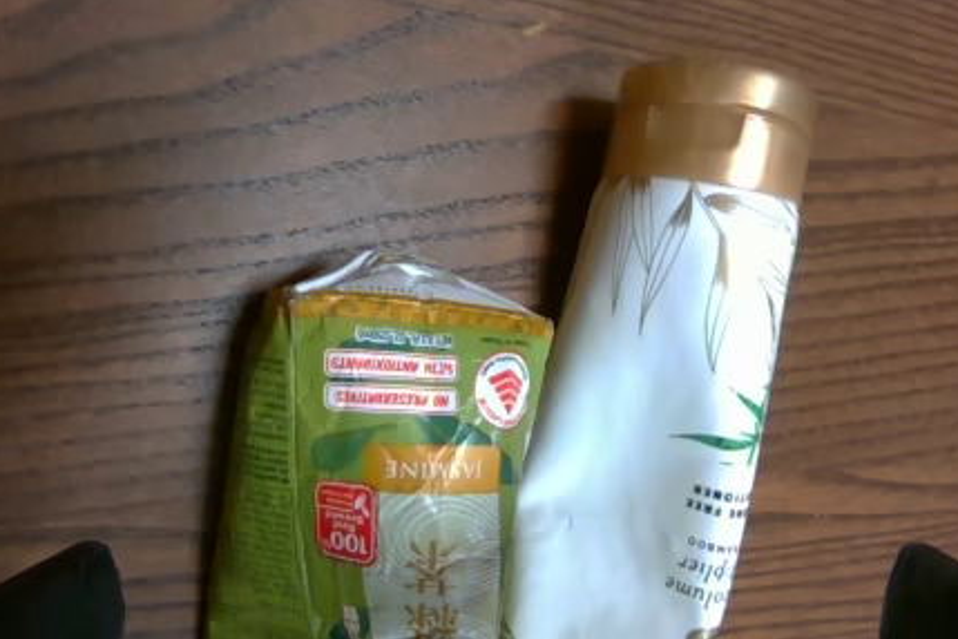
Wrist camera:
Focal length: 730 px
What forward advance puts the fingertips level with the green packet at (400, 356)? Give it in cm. The green packet at (400, 356) is 4.5 centimetres ahead.
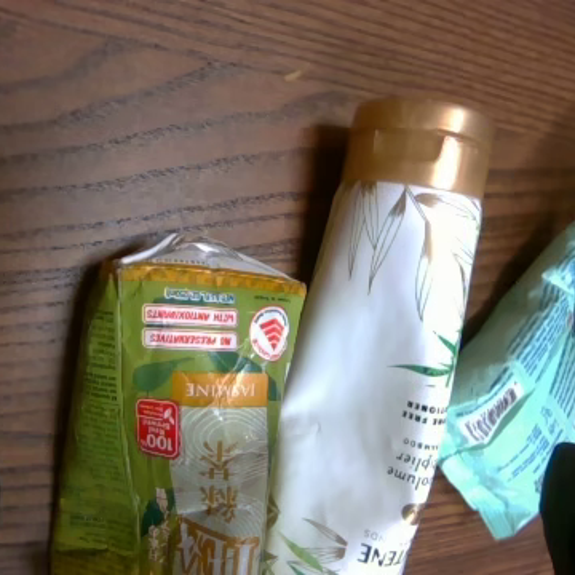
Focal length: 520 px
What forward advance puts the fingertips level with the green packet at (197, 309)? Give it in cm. The green packet at (197, 309) is 4.5 centimetres ahead.
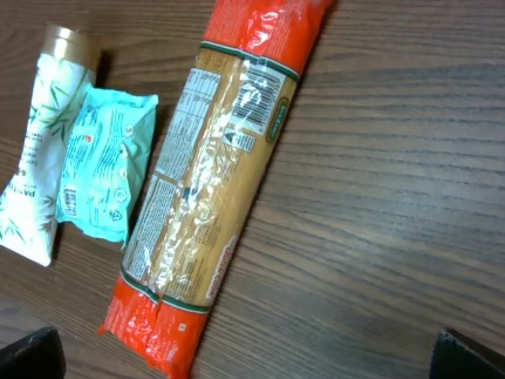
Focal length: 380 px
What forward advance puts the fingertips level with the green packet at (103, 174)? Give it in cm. The green packet at (103, 174) is 22.9 centimetres ahead.
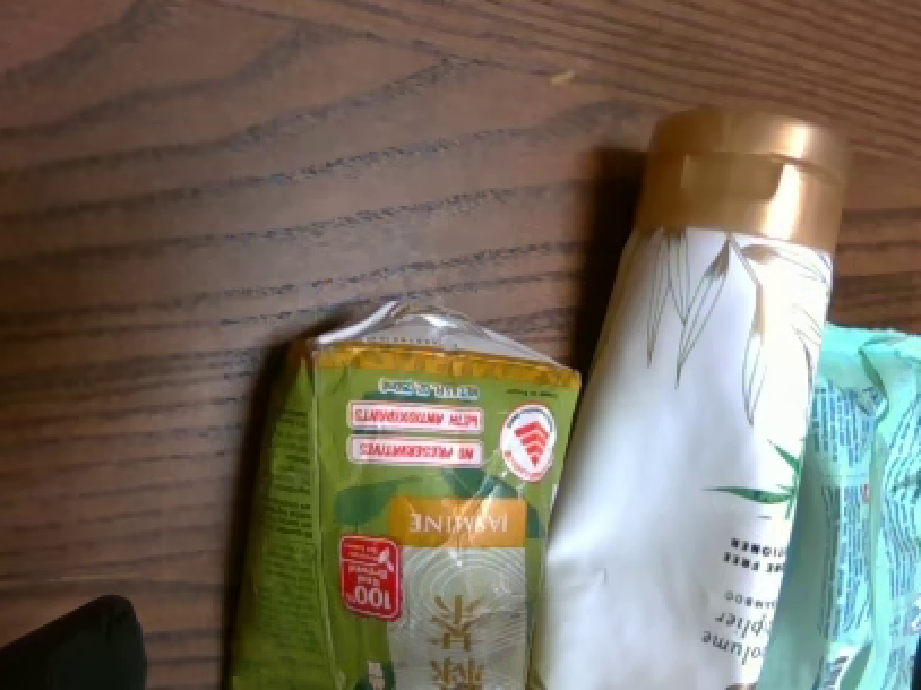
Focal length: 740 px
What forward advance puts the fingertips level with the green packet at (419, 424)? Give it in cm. The green packet at (419, 424) is 4.5 centimetres ahead.
